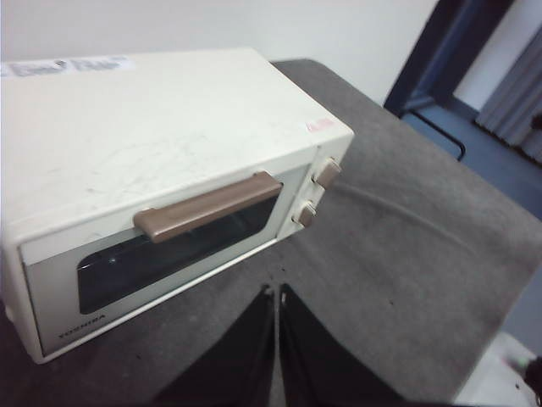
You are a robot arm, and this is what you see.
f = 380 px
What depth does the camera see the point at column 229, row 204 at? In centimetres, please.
Approx. 32.3 centimetres.
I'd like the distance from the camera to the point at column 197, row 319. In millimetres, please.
Approx. 452 millimetres.
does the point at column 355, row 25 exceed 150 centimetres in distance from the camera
No.
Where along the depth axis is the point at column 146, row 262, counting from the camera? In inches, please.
Approx. 14.0 inches.
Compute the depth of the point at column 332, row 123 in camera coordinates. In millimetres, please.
Approx. 449 millimetres.
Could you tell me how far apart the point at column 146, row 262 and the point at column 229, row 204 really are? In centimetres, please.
Approx. 10.2 centimetres.
